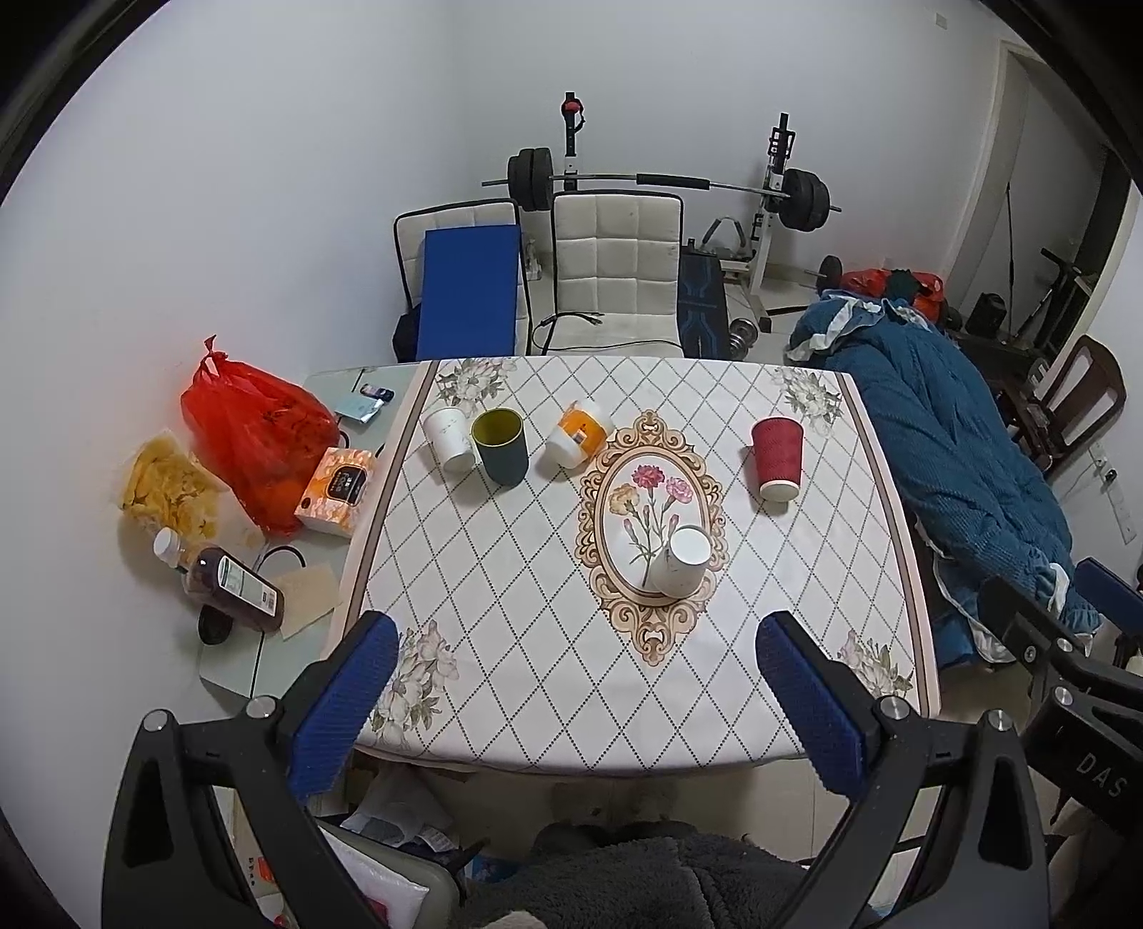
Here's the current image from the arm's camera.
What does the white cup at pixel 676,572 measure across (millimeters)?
It measures about 59 millimeters.
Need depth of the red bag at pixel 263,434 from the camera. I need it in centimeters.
Approximately 55.2 centimeters.
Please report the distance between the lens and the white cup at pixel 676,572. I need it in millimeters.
Close to 502 millimeters.
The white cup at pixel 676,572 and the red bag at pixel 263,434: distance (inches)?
~24.8 inches
